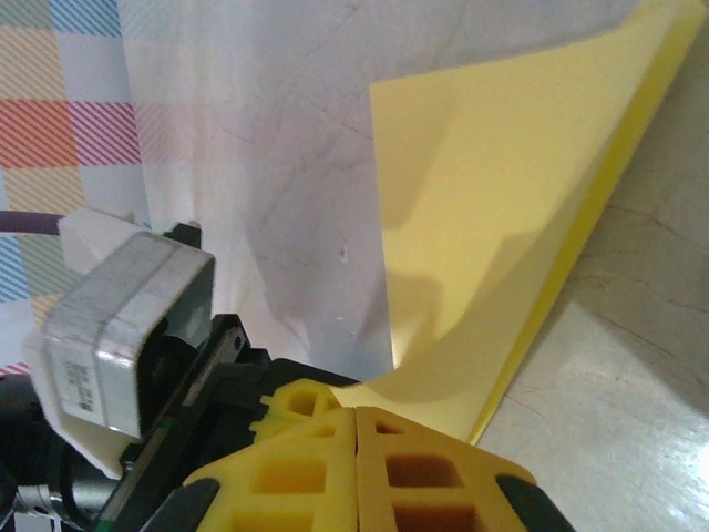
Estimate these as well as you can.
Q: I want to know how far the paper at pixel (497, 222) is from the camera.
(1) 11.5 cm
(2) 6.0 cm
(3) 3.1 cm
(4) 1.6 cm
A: (1)
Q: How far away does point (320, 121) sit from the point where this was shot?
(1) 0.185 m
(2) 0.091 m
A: (1)
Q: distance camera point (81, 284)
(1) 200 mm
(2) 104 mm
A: (2)
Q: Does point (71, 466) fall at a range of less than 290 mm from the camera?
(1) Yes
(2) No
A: (1)
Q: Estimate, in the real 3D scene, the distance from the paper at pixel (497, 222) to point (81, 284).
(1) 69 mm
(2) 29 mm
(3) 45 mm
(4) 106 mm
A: (4)
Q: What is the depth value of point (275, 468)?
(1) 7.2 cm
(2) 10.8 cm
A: (1)
